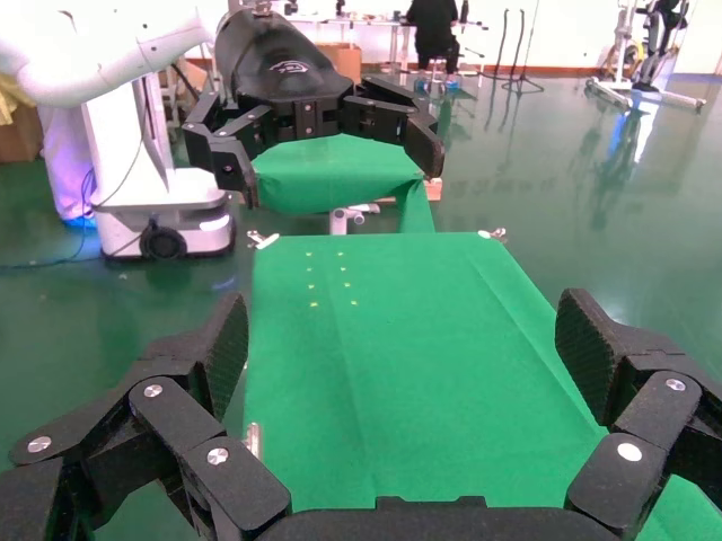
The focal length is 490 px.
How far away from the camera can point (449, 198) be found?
2.684 metres

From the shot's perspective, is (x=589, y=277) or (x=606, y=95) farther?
(x=606, y=95)

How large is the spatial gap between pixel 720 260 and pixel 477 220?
42.56 inches

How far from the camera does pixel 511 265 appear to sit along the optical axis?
101.8cm

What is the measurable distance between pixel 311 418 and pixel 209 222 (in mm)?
1423

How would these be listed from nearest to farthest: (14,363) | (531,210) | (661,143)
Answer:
(14,363)
(531,210)
(661,143)

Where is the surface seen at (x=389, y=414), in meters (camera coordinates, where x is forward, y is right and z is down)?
(0.688, 0.041, 0.202)

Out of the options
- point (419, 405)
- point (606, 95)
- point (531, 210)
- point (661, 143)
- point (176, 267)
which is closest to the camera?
point (419, 405)

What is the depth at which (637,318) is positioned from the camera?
71.22 inches

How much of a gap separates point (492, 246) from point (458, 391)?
0.453 metres

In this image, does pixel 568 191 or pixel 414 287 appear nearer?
pixel 414 287

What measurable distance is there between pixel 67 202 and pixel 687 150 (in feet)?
12.112

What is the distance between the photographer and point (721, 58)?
5286mm

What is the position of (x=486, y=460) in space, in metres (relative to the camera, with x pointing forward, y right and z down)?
(0.625, 0.162, 0.245)

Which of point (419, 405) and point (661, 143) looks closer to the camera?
point (419, 405)

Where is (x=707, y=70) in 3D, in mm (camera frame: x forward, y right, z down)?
(5359, 3863, -2229)

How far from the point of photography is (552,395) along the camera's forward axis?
71.4 cm

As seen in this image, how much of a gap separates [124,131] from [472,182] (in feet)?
6.063

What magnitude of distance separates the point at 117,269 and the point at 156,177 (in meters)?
0.399

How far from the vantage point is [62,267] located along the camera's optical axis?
6.475 feet

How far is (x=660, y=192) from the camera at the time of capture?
8.890ft

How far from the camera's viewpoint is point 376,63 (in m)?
4.667

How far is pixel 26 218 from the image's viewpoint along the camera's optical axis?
2.345 m
